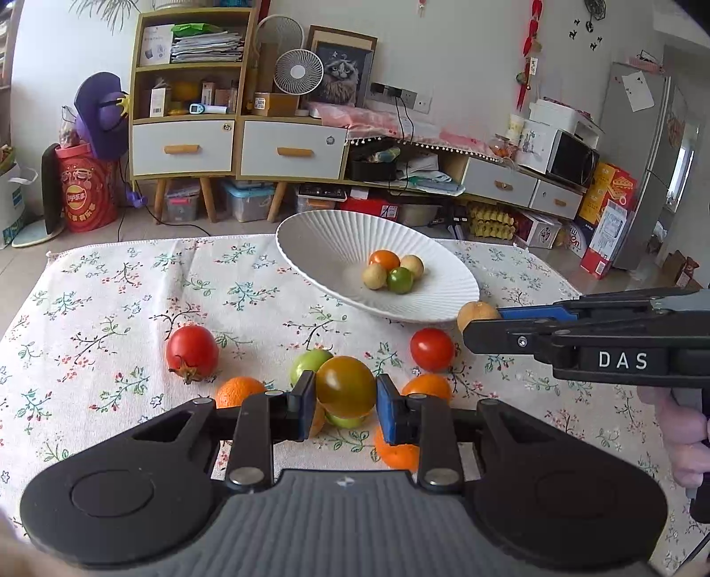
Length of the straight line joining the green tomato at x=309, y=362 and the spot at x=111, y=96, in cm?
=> 120.9 cm
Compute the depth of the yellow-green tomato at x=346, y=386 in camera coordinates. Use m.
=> 0.148 m
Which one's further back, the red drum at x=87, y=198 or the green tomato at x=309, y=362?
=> The red drum
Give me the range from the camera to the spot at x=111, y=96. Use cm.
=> 75.0 cm
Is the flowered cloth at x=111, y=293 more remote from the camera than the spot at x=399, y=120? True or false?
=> False
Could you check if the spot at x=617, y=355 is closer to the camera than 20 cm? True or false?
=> True
